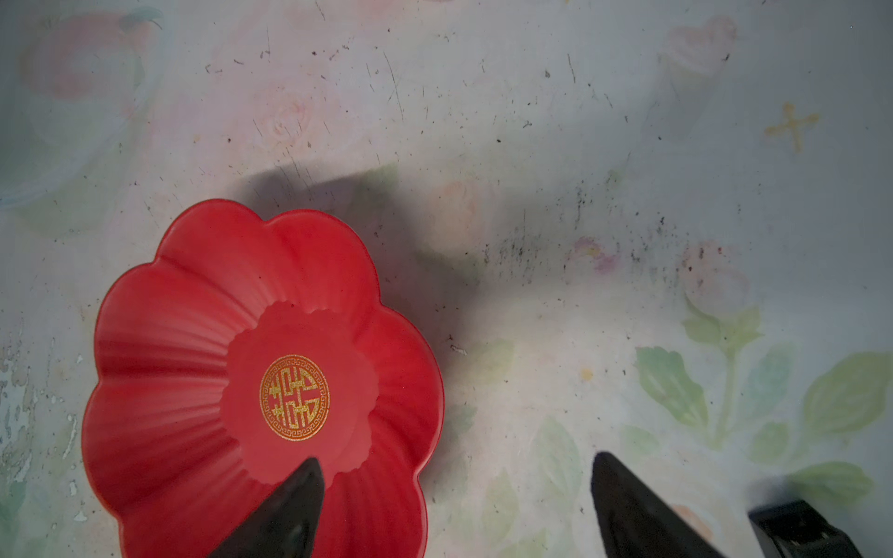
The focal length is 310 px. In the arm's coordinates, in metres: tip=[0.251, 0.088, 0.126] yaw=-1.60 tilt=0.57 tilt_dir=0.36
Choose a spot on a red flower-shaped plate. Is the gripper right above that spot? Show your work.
Red flower-shaped plate: pixel (258, 363)
Spot straight below the gripper: (491, 379)
Error right in the image ≈ -0.171 m
Error up in the image ≈ 0.004 m
Image right, in the arm's axes = (cos(yaw), sin(yaw)) = (cos(-1.60), sin(-1.60)) = (-0.029, -1.000)
Image up, in the arm's axes = (-sin(yaw), cos(yaw)) = (1.000, -0.029)
Move = error right * image right + error up * image up = -0.171 * (-0.029, -1.000) + 0.004 * (1.000, -0.029) = (0.009, 0.171) m
New position = tip + move = (0.251, 0.088) + (0.009, 0.171) = (0.260, 0.259) m
Length of the move = sqrt(0.009^2 + 0.171^2) = 0.171 m
Lined up (within 0.02 m)? 0.171 >= 0.02, so no
